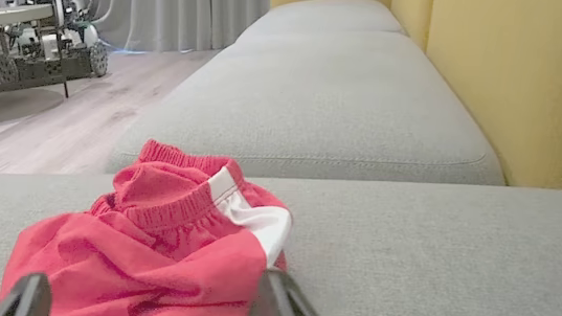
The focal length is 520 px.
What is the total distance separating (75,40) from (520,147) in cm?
291.3

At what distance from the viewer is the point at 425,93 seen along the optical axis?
3.226 feet

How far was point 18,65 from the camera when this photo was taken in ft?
9.638

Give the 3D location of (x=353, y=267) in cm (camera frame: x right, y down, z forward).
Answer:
(4.8, 7.5, 36.7)

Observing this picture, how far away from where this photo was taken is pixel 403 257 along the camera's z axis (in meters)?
0.381

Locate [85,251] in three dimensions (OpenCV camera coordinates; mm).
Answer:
(-115, 54, 290)

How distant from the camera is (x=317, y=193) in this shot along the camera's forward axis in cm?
50.9

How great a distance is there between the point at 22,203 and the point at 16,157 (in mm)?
1484

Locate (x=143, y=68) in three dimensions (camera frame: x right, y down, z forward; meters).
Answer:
(-0.900, -0.600, 3.447)

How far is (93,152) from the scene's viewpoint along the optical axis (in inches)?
71.41

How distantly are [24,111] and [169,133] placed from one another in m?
1.962

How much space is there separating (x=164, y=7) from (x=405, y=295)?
3.978m

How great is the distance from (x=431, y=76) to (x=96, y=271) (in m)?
0.954

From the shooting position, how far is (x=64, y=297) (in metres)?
0.268

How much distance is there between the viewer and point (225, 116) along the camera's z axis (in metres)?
0.836

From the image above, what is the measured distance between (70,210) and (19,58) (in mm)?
2925

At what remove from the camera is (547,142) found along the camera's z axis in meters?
0.708

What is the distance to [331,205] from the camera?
0.471 meters
